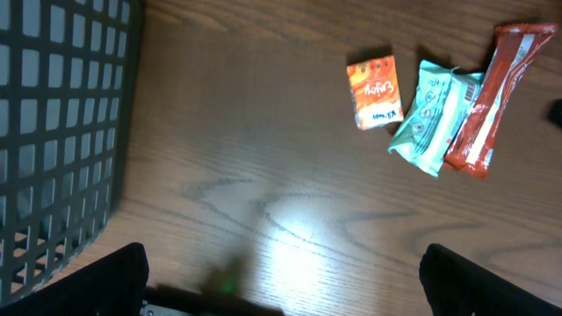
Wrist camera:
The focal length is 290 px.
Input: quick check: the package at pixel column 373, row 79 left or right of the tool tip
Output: My answer: right.
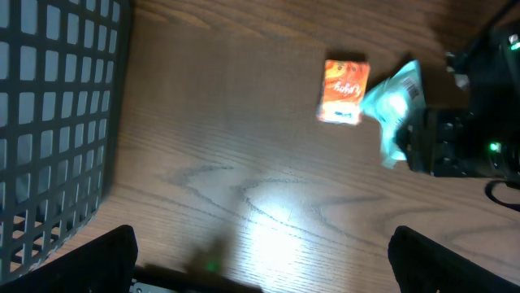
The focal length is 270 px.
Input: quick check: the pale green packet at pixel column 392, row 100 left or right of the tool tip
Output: My answer: right.
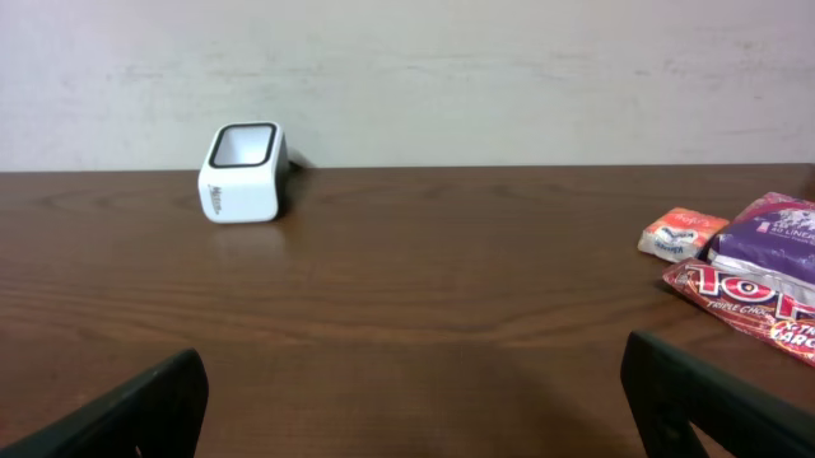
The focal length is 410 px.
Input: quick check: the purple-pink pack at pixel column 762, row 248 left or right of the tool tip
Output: My answer: right.
